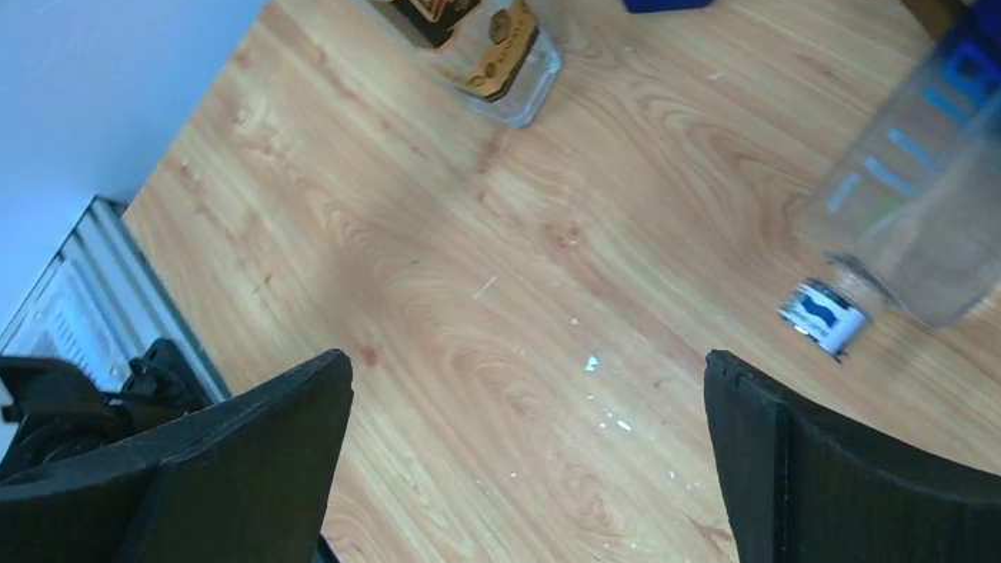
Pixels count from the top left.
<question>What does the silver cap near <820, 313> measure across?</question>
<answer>~3 centimetres.</answer>
